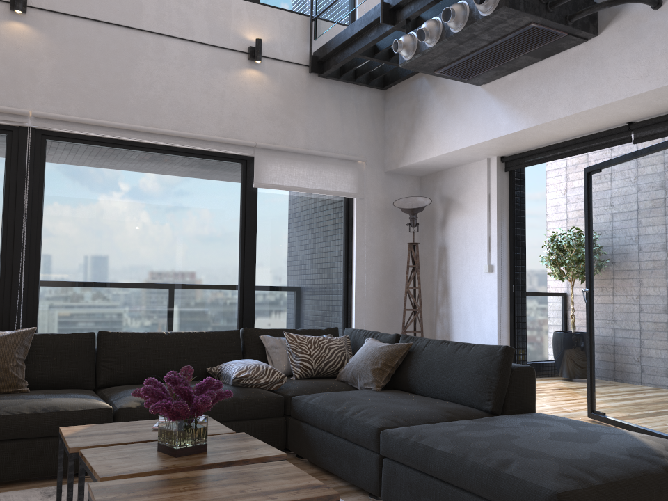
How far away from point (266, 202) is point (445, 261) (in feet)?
5.31

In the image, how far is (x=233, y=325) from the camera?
4.85 m

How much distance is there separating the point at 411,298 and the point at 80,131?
3070mm

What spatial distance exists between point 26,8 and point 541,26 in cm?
333

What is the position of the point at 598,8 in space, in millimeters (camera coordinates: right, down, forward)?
(1417, -1298, 3325)

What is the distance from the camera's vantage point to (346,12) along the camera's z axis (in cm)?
475

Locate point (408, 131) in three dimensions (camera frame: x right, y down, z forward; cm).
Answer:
(63, -101, 524)

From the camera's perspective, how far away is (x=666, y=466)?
2182 mm

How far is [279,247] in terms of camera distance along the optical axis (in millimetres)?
5085

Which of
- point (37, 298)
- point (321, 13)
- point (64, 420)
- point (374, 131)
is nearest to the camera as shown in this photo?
point (64, 420)

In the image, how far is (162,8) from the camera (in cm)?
464

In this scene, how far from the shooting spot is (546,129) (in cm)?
407

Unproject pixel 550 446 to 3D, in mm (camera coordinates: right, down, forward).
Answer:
(811, 735, 2321)

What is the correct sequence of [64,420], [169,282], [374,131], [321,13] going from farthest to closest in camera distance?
[374,131] > [321,13] > [169,282] > [64,420]

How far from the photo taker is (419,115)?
201 inches

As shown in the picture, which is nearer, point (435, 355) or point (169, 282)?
point (435, 355)

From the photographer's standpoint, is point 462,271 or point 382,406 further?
point 462,271

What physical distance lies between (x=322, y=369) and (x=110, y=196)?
78.0 inches

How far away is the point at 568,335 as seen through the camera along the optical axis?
24.1 feet

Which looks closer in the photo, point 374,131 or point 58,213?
point 58,213

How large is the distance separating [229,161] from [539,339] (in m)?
4.93

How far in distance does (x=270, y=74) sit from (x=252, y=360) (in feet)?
7.87

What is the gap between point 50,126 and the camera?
420 cm
